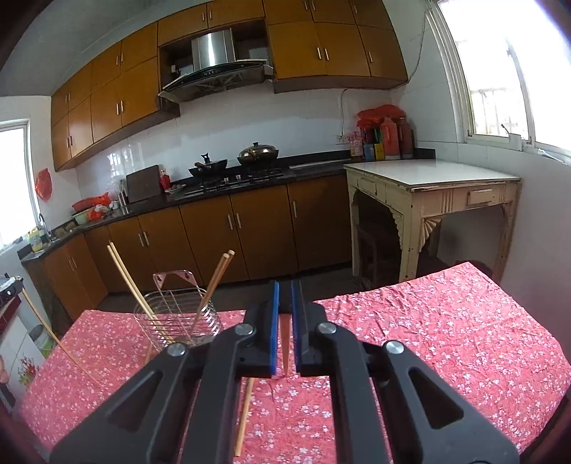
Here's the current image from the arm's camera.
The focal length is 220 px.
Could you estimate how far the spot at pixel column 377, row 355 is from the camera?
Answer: about 6.4 centimetres
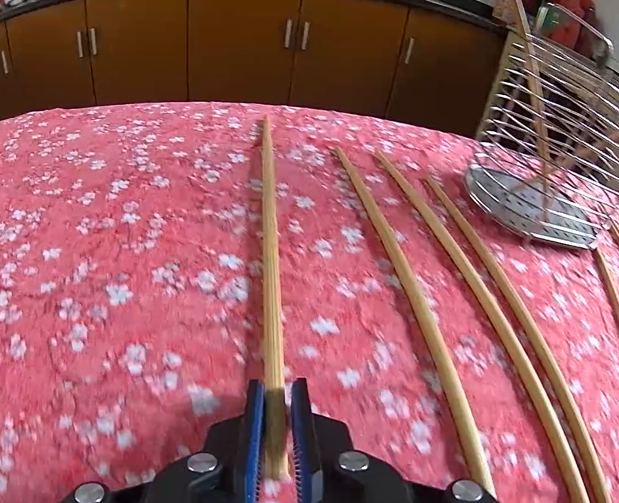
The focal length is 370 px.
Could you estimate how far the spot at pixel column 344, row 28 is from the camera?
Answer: about 107.7 centimetres
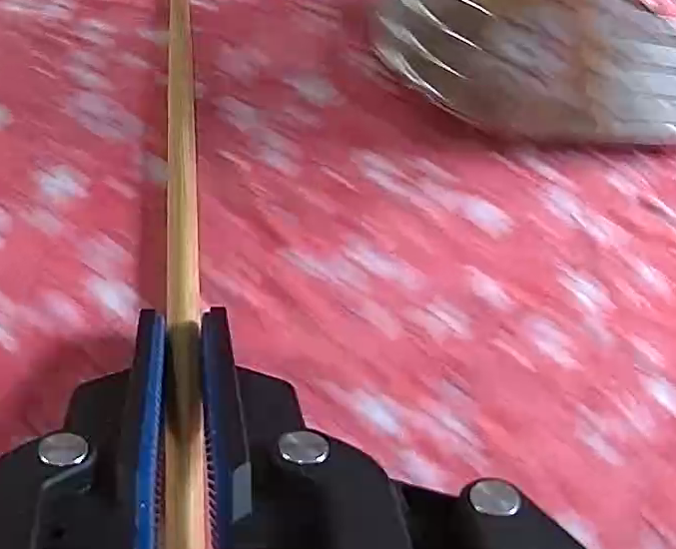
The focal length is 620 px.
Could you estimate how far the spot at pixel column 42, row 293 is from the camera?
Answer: about 12.3 centimetres
